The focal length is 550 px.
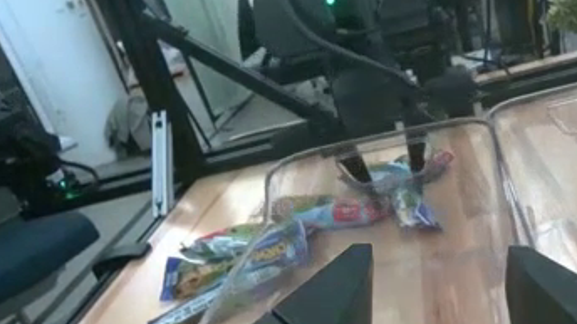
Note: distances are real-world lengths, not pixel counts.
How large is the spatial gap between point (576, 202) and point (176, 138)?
0.52m

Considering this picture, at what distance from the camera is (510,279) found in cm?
9.6

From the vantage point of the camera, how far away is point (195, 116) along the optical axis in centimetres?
80.5

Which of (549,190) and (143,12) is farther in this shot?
(143,12)

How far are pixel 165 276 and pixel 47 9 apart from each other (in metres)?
4.38

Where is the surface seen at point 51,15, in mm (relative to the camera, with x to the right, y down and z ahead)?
(-1731, -1085, 4419)

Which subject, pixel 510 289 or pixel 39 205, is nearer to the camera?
pixel 510 289

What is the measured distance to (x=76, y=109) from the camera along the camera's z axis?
4.48 meters

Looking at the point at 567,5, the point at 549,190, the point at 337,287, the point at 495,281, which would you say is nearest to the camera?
the point at 337,287

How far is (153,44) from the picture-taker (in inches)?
29.19

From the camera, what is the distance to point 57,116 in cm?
436.9

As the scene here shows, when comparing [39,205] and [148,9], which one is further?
[39,205]

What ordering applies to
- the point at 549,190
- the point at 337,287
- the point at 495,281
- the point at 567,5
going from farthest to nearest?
1. the point at 567,5
2. the point at 549,190
3. the point at 495,281
4. the point at 337,287

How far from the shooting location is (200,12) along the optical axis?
177.97 inches

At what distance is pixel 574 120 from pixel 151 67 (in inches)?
20.69

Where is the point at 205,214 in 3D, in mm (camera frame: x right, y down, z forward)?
(-93, 61, 660)

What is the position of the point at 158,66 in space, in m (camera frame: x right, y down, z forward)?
(-0.164, -0.124, 0.745)

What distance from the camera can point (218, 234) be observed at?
57.4 centimetres

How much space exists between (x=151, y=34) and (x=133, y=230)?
9.91 inches

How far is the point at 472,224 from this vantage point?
441mm

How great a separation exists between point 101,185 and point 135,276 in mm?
292

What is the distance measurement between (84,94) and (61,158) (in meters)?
3.93

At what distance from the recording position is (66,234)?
61.69 inches
